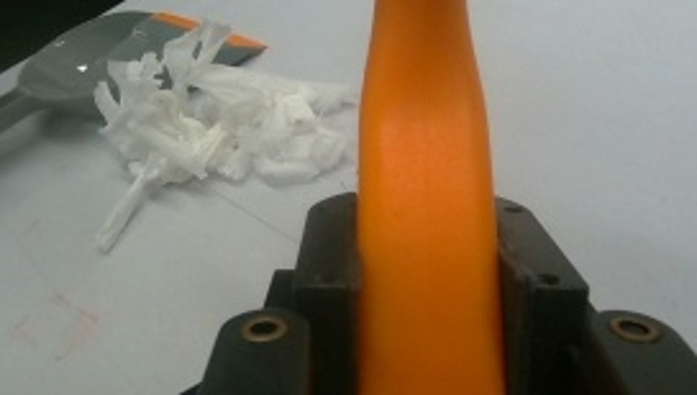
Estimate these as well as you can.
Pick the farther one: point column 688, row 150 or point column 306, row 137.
From the camera's viewpoint, the farther of point column 688, row 150 and point column 306, row 137 is point column 306, row 137.
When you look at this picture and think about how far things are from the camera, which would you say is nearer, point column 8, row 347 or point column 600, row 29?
Comparing point column 8, row 347 with point column 600, row 29, the nearer to the camera is point column 8, row 347.
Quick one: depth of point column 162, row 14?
The distance between the lens and point column 162, row 14 is 50.7 centimetres.
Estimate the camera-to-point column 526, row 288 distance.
Relative to the camera, point column 526, row 288 sits at a depth of 7.5 centimetres.
